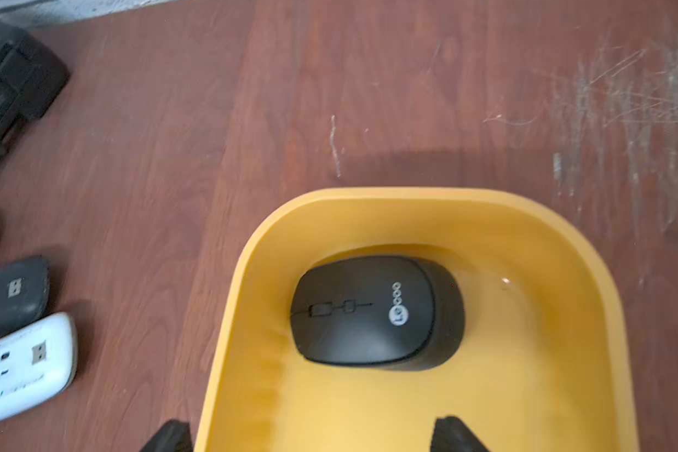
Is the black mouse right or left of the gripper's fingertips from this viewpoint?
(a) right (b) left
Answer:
(a) right
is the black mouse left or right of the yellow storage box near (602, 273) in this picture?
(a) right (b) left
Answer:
(b) left
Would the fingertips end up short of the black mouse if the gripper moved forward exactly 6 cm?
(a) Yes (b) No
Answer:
(a) Yes
